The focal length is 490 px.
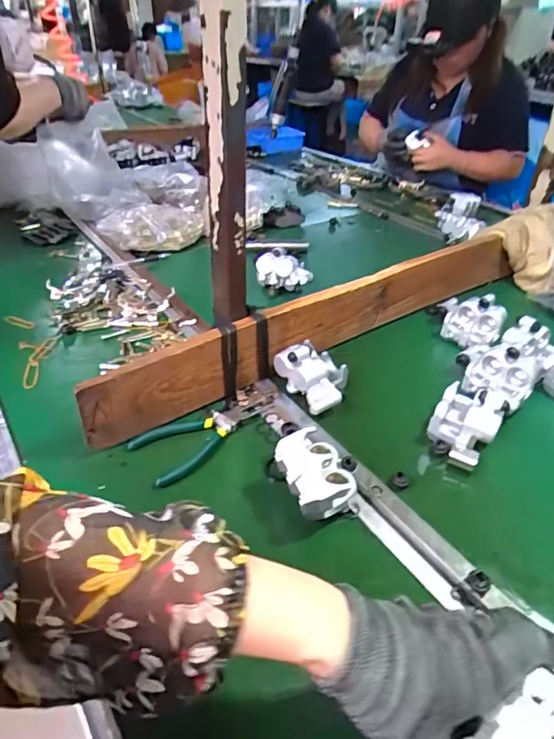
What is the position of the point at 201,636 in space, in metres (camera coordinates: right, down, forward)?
(-0.038, 0.136, 0.258)

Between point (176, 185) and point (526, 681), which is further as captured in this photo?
point (176, 185)

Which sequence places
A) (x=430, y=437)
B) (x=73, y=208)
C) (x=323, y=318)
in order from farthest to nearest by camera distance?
(x=73, y=208)
(x=323, y=318)
(x=430, y=437)

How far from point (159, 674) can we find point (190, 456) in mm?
264

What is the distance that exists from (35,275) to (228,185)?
1.924ft

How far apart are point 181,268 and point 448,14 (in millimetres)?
849

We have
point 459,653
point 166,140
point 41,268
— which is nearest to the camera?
point 459,653

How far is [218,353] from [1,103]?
0.526 m

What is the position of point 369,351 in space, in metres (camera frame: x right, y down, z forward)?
(0.139, -0.028, 0.725)

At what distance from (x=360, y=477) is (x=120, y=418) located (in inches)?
9.96

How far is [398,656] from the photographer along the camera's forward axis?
273 mm

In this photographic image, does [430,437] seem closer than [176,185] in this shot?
Yes

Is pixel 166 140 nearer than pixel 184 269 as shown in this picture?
No

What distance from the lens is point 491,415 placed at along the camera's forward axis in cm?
51.9

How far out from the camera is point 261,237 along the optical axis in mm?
1004

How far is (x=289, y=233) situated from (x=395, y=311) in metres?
0.399

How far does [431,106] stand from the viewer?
131.8 centimetres

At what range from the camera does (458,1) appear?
1.034 m

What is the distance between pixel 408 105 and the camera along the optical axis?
1.368 metres

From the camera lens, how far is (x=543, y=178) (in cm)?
84.9

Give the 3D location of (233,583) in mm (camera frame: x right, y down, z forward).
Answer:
(-23, 115, 271)

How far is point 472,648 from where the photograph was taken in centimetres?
28.9

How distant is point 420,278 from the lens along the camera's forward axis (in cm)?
72.8
